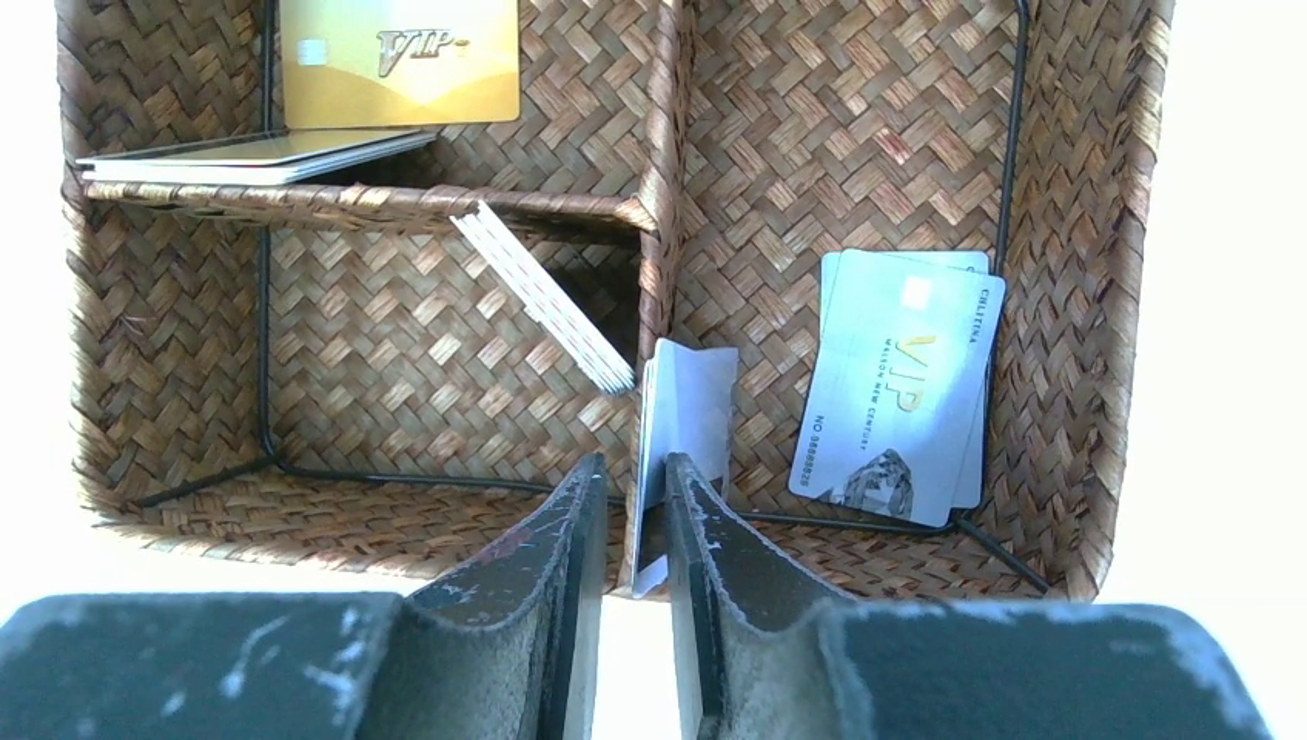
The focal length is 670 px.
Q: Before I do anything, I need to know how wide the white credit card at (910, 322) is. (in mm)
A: 53 mm
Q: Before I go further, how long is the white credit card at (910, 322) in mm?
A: 85 mm
